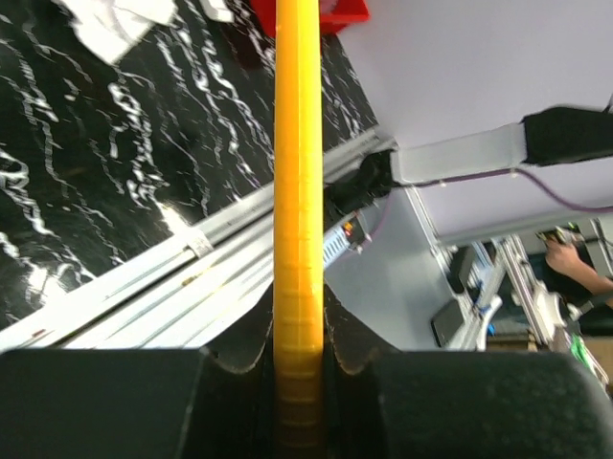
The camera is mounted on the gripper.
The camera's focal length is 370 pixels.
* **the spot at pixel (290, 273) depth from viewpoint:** 8.1 centimetres
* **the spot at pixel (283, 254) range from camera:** 8.1 centimetres
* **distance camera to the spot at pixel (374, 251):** 77.4 centimetres
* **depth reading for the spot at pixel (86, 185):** 42.0 centimetres
